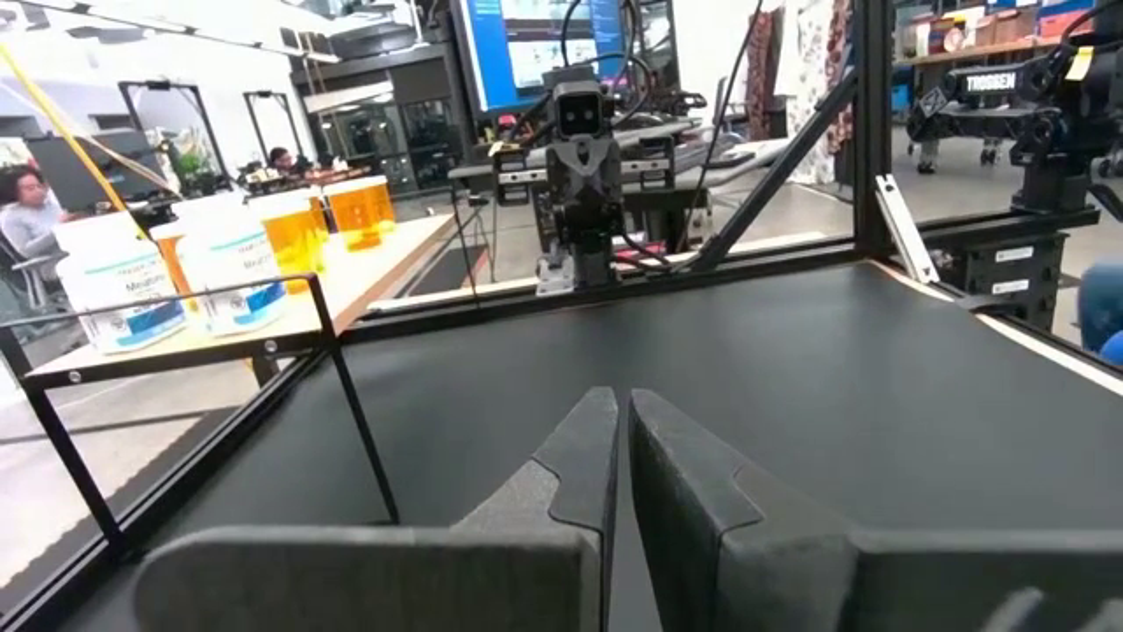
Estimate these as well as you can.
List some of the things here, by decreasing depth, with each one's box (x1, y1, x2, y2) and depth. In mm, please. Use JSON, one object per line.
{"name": "computer monitor", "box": [26, 130, 161, 211], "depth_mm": 3524}
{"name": "cardboard box", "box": [974, 16, 997, 46], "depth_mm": 3515}

